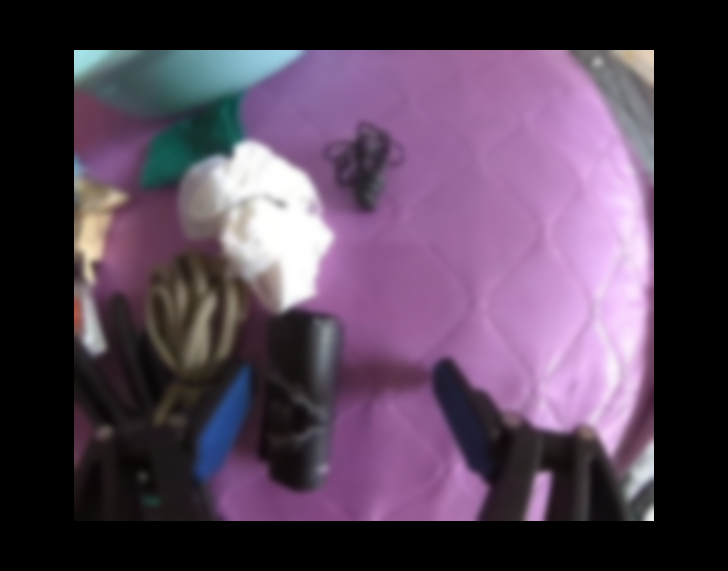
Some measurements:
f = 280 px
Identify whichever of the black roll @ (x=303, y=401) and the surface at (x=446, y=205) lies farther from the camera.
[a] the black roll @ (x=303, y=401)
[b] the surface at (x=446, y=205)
[b]
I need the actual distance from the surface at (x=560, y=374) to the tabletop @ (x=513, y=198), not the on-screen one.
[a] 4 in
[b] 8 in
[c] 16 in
[a]
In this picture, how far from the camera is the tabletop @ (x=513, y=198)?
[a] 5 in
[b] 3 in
[a]
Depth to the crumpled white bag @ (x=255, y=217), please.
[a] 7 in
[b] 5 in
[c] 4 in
[c]
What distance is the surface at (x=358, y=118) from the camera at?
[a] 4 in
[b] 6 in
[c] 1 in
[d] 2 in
[b]
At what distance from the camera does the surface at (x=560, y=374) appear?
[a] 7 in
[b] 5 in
[b]
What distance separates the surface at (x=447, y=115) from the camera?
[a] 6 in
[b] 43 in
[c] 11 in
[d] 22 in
[a]
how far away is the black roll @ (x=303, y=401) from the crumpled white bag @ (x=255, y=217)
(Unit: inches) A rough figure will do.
3 in.
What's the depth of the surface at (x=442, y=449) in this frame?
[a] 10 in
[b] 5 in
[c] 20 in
[b]
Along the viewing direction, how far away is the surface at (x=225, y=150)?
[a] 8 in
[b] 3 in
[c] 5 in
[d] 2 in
[c]
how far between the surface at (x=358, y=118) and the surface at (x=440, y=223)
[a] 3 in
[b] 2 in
[a]
